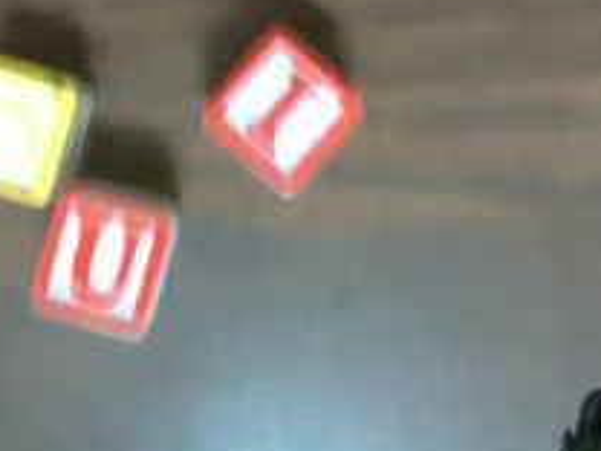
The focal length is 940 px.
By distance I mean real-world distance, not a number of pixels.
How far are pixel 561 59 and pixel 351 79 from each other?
60 millimetres

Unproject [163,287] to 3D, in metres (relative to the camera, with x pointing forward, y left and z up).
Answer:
(0.267, 0.039, -0.017)

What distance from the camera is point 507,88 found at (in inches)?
10.50

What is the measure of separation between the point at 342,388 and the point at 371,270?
34 millimetres

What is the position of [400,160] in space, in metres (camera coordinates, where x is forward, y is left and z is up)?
(0.267, -0.027, 0.019)

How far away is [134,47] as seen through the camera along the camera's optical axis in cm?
26.0

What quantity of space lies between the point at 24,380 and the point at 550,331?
0.15 metres

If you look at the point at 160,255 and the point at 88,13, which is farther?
the point at 88,13

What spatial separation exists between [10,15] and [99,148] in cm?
4.6

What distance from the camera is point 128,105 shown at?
0.26m

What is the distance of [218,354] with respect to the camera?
270 mm

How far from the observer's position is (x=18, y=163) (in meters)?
0.23

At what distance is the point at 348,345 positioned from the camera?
27.2 cm

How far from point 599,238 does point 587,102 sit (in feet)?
0.13

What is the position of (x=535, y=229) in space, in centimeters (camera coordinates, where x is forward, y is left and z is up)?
(27.2, -6.6, 0.0)

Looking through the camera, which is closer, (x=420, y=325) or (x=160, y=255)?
(x=160, y=255)

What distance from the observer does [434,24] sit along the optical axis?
0.26 meters

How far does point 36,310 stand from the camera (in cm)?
26.6

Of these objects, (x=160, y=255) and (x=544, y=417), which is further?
(x=544, y=417)

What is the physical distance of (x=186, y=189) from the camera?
264mm

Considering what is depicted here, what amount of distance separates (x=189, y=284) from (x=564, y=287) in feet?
0.35
